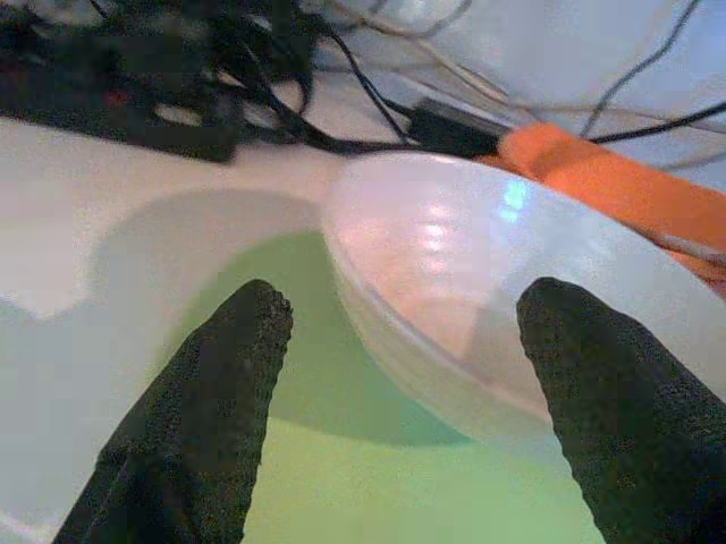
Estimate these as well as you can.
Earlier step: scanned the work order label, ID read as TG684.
Between the spot at (357,163) and the green plate near (342,476), what's the distance? Answer in inches.
4.5 inches
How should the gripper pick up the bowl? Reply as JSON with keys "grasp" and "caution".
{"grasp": "pinch the rim with one finger inside and one outside", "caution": "close gently and keep clear of the cables behind it"}
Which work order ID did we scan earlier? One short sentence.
The scanned work order ID was TG684.
Depth of the spot at (354,58) from the viewer? Answer in inches.
19.2 inches
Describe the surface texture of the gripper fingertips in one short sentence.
The fingertips have a fine, bumpy, ridged texture.
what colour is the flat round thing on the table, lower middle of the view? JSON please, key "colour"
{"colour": "green"}
